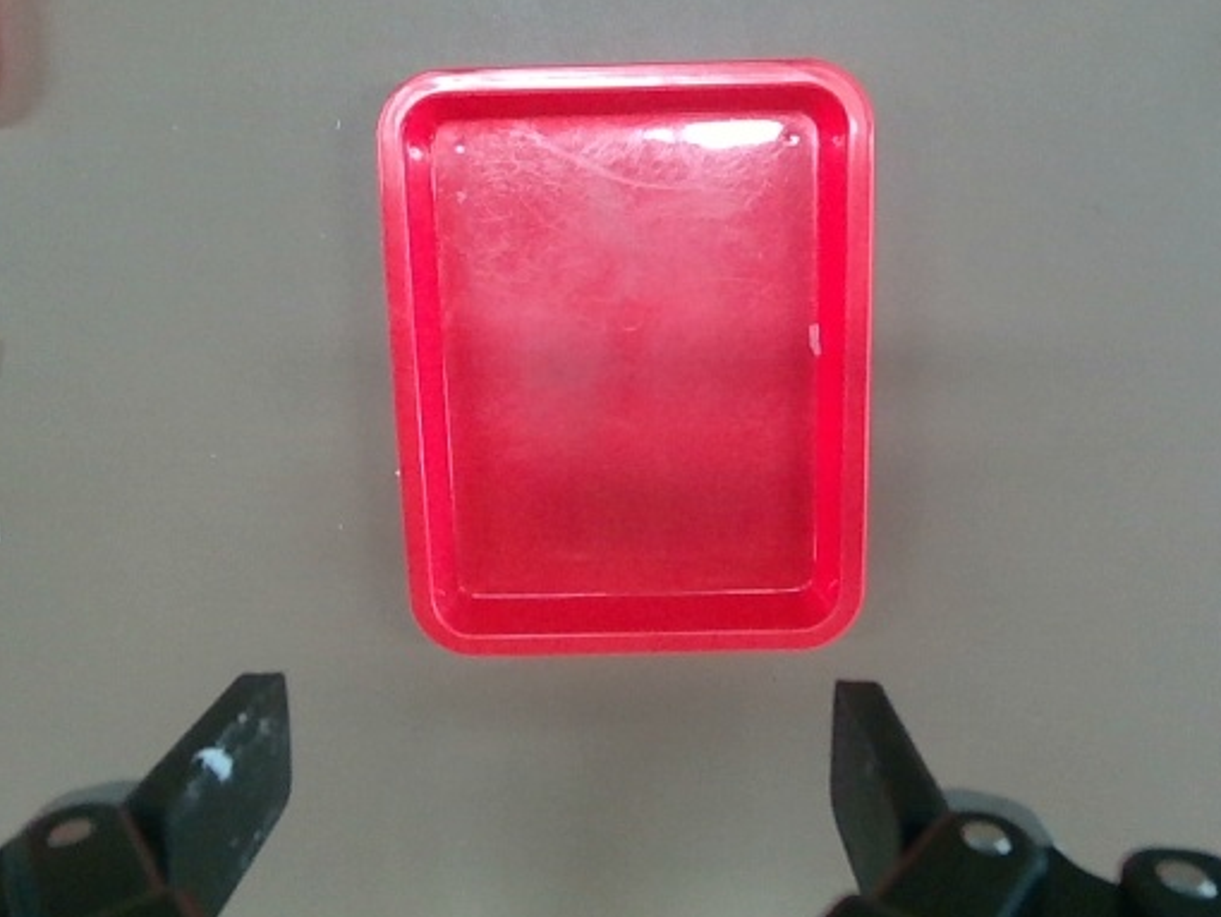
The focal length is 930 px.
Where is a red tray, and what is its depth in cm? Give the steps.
Pixel: (628, 250)
Endpoints: (623, 68), (641, 650)
Span in pixels = √((641 − 623)² + (650 − 68)²) = 582 px
Real span ≈ 33.1 cm
Depth = focal length × real span ÷ span in pixels = 930 × 33.1 ÷ 582 = 52.9 cm
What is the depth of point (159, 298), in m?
0.543
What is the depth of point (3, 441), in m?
0.559
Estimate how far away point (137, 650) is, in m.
0.583
